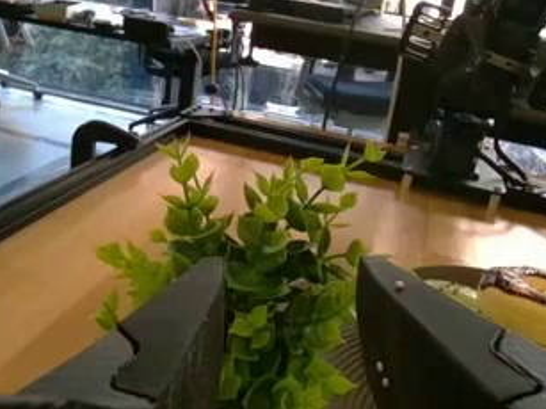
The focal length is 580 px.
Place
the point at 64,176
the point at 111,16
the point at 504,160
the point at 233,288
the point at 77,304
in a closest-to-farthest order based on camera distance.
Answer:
the point at 233,288 → the point at 77,304 → the point at 64,176 → the point at 504,160 → the point at 111,16

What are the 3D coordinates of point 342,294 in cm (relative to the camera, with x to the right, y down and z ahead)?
(2.7, 3.6, 23.4)

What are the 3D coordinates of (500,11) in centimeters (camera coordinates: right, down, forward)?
(22.4, -19.0, 56.9)

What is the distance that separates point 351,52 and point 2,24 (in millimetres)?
3109

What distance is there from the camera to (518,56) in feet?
1.872

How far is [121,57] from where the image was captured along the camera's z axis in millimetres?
3460

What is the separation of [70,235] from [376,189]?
0.404 metres

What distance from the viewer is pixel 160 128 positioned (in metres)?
0.788

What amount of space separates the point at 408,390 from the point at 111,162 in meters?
0.604

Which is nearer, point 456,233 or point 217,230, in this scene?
point 217,230

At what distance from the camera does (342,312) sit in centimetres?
23.6

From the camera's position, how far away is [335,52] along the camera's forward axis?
1137 mm

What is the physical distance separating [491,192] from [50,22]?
6.093 feet

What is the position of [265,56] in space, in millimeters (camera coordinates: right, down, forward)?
(-19, -366, 1406)

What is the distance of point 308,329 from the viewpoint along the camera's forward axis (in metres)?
0.226

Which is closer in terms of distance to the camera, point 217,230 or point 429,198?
point 217,230

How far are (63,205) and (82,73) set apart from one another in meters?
3.239

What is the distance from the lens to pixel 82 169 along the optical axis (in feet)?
2.023

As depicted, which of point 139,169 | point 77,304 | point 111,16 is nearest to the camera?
point 77,304

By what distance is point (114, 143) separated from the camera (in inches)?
28.17

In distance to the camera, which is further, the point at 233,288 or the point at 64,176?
the point at 64,176

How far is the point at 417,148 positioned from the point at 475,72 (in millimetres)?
255

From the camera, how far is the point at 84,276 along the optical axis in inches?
17.50
